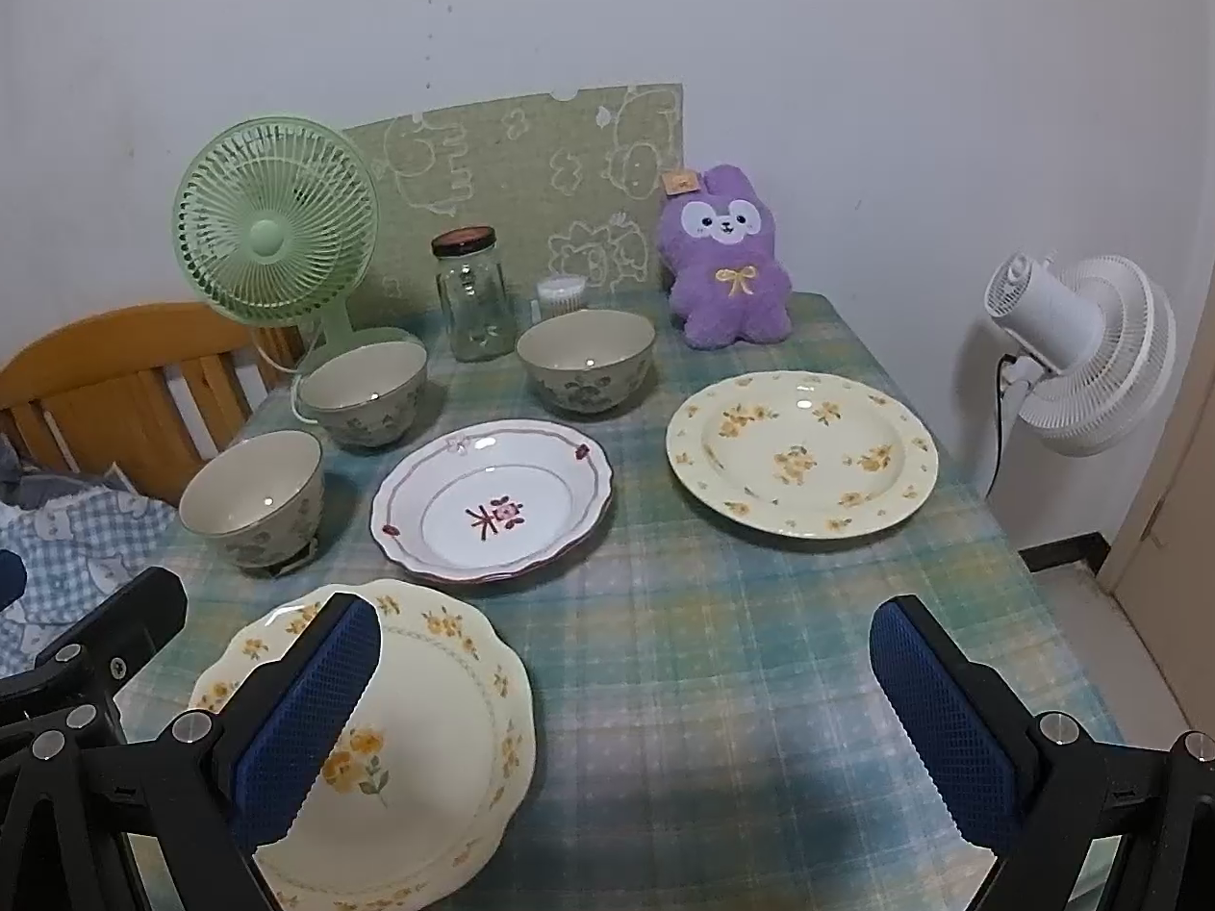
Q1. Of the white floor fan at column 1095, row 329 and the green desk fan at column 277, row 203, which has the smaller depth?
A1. the green desk fan

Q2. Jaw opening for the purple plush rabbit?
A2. roughly 11.8 centimetres

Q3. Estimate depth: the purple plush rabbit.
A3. roughly 60.4 centimetres

